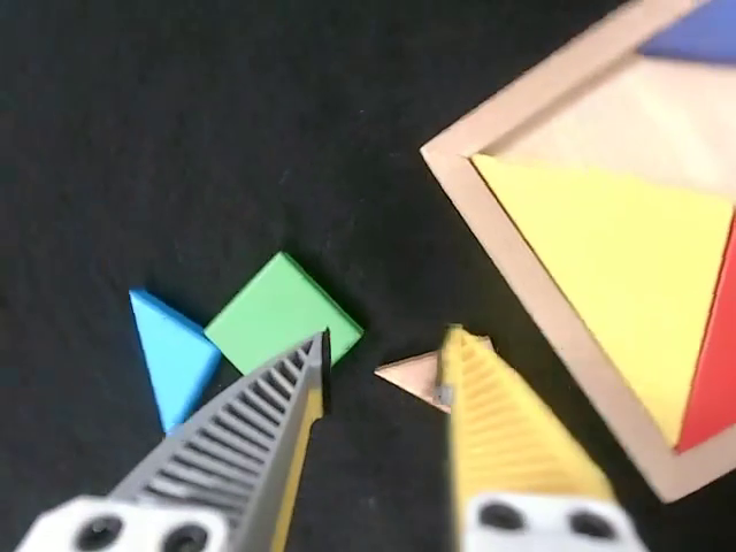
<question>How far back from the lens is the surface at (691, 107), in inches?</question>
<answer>5.8 inches.</answer>
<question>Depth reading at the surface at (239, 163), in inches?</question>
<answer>6.6 inches.</answer>
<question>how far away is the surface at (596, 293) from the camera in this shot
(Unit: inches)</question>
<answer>5.9 inches.</answer>
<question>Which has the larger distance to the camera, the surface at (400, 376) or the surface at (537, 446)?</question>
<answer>The surface at (400, 376).</answer>
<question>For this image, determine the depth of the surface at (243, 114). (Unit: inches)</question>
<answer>6.6 inches.</answer>
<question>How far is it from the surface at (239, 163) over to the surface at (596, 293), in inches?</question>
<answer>4.5 inches.</answer>
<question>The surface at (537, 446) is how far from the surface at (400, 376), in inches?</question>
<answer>2.7 inches.</answer>
